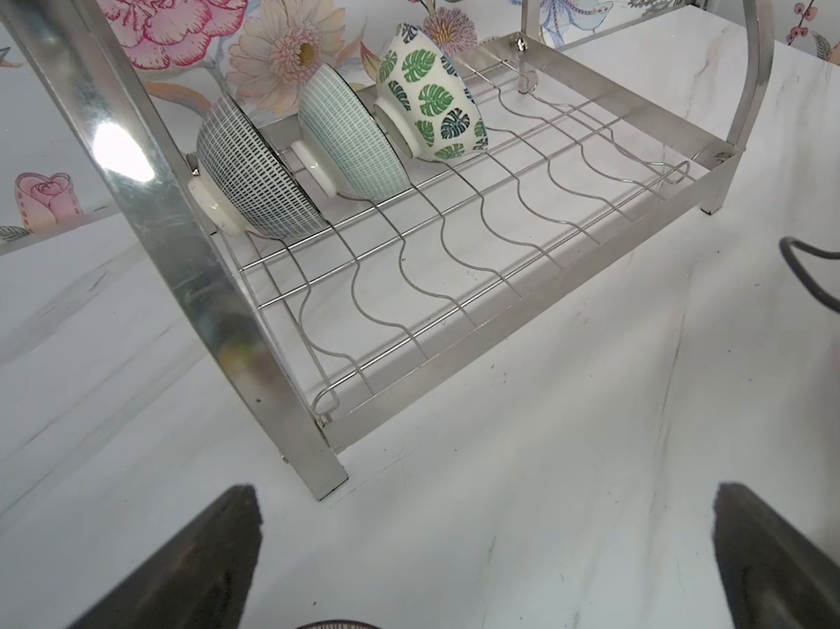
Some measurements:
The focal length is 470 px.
Query: Which way should I jog the tool to line it up with the leaf-print bowl @ (426,101), left or right?
Result: From what I can see, left.
Query: how much left or right till im lined up with the dish rack @ (337,320)
Result: About 11.2 cm left.
Query: how far forward must the claw go to be level with the leaf-print bowl @ (426,101)
Result: Looks like 31.5 cm.
